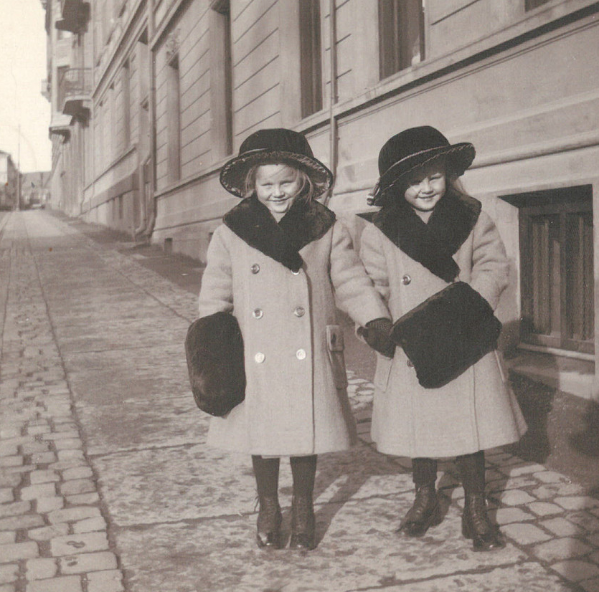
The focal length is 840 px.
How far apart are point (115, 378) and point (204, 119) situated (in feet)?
29.0

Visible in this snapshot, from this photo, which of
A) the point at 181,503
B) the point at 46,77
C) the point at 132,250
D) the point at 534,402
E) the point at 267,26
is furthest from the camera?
the point at 46,77

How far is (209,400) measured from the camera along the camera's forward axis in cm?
301

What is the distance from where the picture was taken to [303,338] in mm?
3009

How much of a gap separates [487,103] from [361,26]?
2.62 m

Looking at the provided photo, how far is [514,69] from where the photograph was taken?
18.0 ft

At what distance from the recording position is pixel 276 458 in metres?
3.11

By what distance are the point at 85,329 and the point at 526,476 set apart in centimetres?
554

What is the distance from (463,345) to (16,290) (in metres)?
9.75

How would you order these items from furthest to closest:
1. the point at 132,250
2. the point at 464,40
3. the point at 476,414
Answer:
the point at 132,250, the point at 464,40, the point at 476,414

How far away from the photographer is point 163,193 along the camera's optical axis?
1722cm

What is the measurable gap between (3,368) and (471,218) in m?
4.71

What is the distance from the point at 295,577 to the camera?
9.34 ft

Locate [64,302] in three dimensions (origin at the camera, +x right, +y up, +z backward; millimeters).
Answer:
(-2868, -83, -10300)

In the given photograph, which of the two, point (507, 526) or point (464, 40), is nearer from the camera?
point (507, 526)

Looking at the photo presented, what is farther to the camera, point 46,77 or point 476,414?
point 46,77

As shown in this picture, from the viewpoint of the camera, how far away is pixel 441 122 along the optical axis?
21.2 feet

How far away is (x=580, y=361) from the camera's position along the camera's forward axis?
510 cm

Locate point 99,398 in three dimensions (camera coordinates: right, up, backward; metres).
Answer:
(-1.33, -0.68, -5.60)

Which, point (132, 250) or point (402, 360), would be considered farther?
point (132, 250)

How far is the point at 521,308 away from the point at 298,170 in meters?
2.93

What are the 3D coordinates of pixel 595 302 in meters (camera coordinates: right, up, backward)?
(1.62, -0.03, -4.60)

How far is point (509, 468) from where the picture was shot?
397 cm
